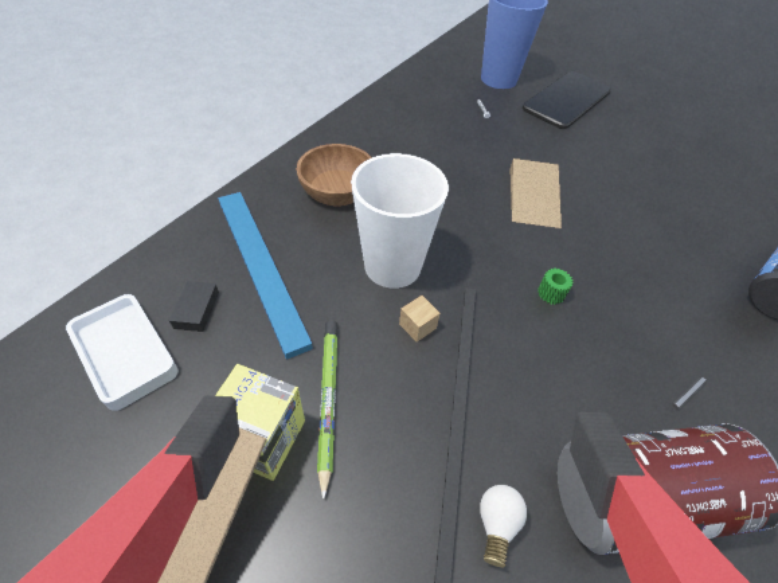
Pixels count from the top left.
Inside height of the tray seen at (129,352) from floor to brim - 11 mm
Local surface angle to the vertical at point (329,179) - 90°
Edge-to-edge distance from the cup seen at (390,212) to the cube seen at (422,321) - 27 mm
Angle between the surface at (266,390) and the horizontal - 0°
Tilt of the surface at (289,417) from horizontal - 89°
